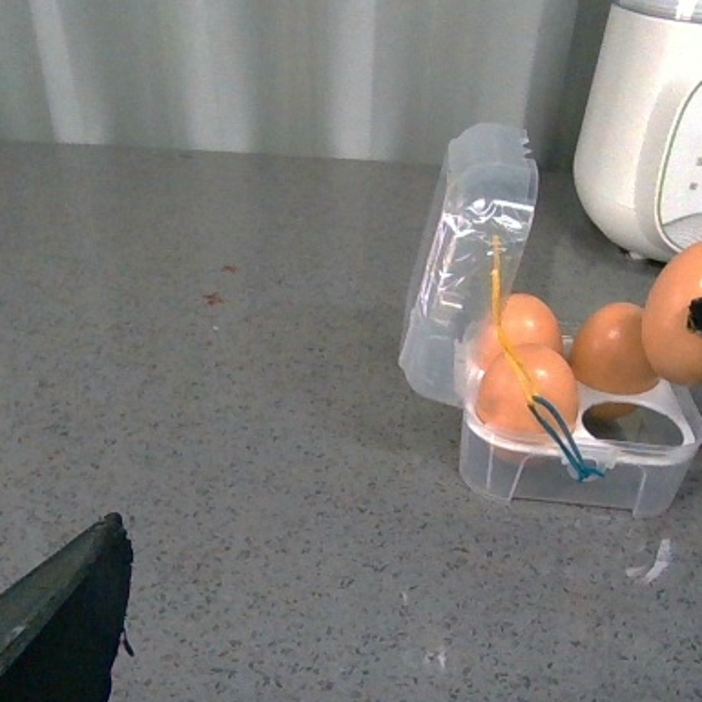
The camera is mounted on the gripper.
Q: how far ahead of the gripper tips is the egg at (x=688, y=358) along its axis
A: 16.5 cm
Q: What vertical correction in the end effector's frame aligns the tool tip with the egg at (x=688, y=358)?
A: 5.7 cm down
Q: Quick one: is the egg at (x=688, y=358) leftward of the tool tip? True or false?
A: False
